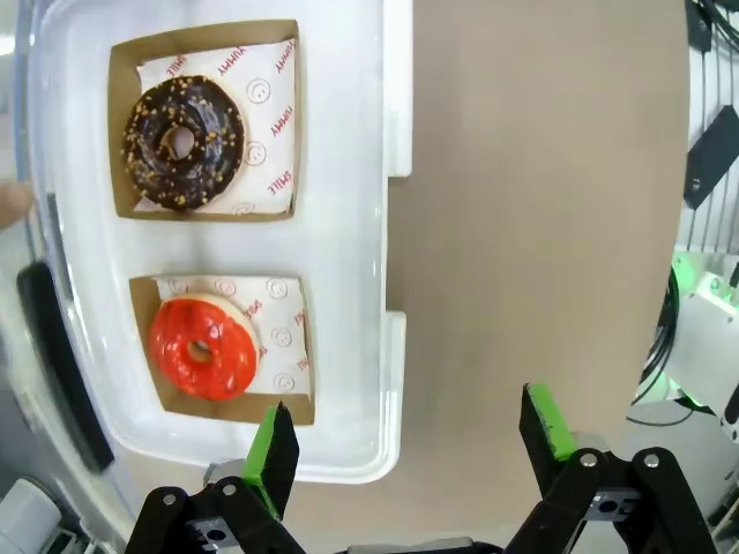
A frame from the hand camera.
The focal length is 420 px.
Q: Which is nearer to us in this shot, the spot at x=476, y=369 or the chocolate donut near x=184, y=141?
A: The chocolate donut near x=184, y=141.
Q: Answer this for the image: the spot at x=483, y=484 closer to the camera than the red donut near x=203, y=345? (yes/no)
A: No.
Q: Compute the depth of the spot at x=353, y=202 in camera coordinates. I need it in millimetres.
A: 290 millimetres.
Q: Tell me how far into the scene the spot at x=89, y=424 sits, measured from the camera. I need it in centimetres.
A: 13.7 centimetres.
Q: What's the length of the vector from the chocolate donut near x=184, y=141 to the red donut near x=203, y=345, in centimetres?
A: 15.9 centimetres.
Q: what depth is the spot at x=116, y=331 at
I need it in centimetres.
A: 34.2 centimetres.
